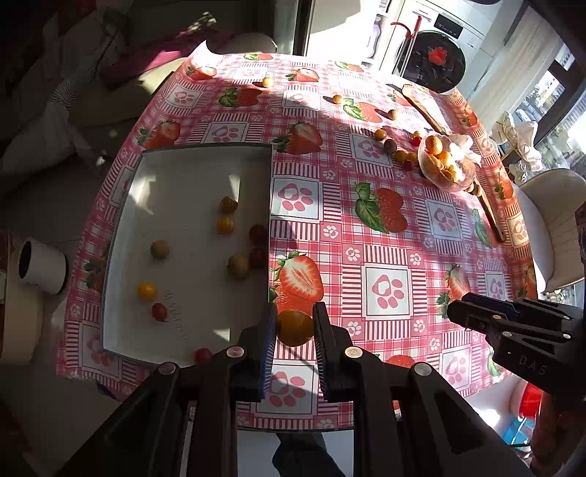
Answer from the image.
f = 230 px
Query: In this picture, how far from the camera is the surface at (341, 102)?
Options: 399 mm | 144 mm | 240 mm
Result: 399 mm
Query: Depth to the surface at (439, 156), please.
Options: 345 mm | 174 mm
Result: 345 mm
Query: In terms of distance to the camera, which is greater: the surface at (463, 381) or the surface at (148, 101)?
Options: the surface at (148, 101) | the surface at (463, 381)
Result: the surface at (148, 101)
